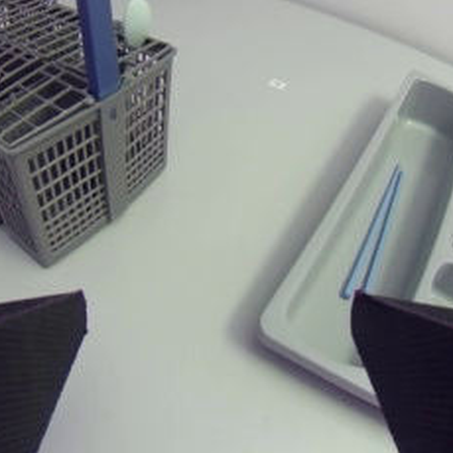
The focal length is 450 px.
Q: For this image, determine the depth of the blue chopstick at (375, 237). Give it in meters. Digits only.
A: 0.358
